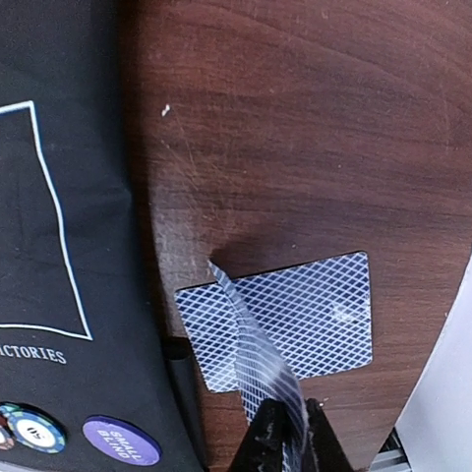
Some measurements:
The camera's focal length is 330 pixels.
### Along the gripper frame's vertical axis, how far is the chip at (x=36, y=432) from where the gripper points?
Down by 79 millimeters

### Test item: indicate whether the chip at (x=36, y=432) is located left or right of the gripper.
Left

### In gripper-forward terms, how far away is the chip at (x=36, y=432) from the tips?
Around 17 millimeters

